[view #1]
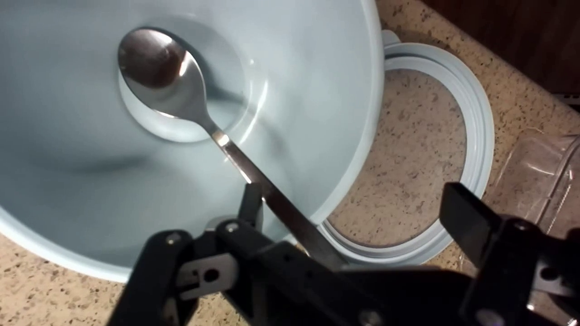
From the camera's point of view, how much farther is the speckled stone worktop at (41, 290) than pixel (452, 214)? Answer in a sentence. The speckled stone worktop at (41, 290) is farther from the camera than pixel (452, 214) by 0.057 m.
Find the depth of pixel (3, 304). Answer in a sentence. As far as I can tell, pixel (3, 304) is 0.201 m from the camera.
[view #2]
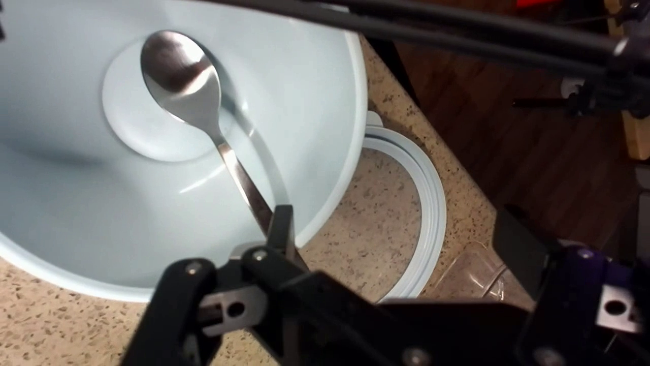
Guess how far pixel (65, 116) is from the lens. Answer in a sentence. The camera sees pixel (65, 116) at a depth of 0.196 m.
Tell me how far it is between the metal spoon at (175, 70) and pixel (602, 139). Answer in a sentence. From the metal spoon at (175, 70) to pixel (602, 139) it is 2.305 m.
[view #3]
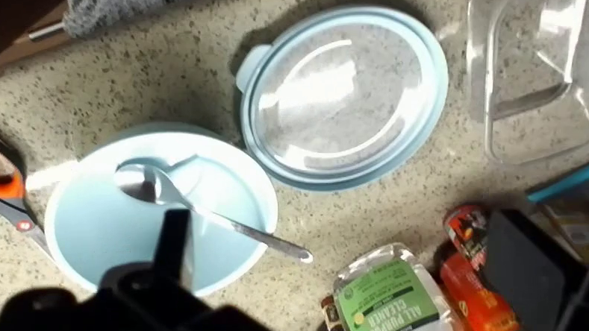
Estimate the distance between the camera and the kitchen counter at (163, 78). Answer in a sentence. The image puts the kitchen counter at (163, 78) at a depth of 0.440 m.
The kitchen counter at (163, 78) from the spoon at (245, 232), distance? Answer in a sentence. The straight-line distance between the kitchen counter at (163, 78) and the spoon at (245, 232) is 0.144 m.
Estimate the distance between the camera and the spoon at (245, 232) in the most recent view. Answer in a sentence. In camera coordinates, the spoon at (245, 232) in the most recent view has a depth of 0.456 m.
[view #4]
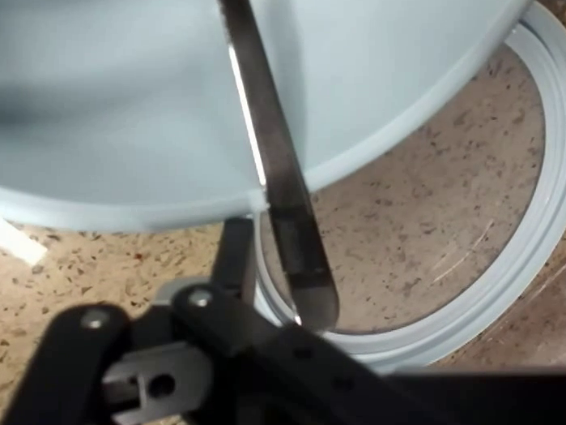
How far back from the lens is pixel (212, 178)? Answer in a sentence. The depth of pixel (212, 178) is 0.155 m.
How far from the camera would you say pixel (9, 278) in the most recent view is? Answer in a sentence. Pixel (9, 278) in the most recent view lies at roughly 0.211 m from the camera.
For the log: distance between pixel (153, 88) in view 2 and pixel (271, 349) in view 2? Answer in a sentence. The real-world distance between pixel (153, 88) in view 2 and pixel (271, 349) in view 2 is approximately 0.166 m.
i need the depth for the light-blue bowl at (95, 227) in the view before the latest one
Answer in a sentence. The distance from the camera to the light-blue bowl at (95, 227) in the view before the latest one comes out to 0.465 m.
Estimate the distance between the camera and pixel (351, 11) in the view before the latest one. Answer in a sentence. Relative to the camera, pixel (351, 11) in the view before the latest one sits at a depth of 0.439 m.
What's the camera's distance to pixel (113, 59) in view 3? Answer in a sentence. The scene depth at pixel (113, 59) in view 3 is 0.419 m.
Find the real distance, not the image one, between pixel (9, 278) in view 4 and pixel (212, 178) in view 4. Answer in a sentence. The vector from pixel (9, 278) in view 4 to pixel (212, 178) in view 4 has a length of 0.100 m.
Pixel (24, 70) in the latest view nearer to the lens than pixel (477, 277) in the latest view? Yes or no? yes
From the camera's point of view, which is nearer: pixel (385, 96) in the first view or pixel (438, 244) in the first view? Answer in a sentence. Between pixel (438, 244) in the first view and pixel (385, 96) in the first view, the nearer to the camera turns out to be pixel (385, 96) in the first view.
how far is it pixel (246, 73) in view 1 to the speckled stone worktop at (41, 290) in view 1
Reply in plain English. Straight-line distance, pixel (246, 73) in view 1 to the speckled stone worktop at (41, 290) in view 1: 0.187 m.
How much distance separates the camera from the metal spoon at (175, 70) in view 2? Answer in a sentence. Measured from the camera, the metal spoon at (175, 70) in view 2 is 0.215 m away.
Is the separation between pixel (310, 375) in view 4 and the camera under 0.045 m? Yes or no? no
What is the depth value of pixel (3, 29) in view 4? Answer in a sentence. From where the picture was taken, pixel (3, 29) in view 4 is about 0.158 m away.
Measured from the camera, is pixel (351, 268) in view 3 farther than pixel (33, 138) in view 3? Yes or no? yes
